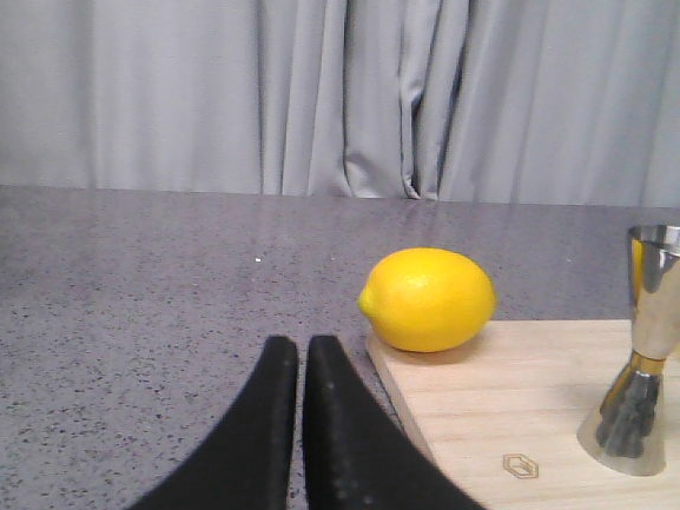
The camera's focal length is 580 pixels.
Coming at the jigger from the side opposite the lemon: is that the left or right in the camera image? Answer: right
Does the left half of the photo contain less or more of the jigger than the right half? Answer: less
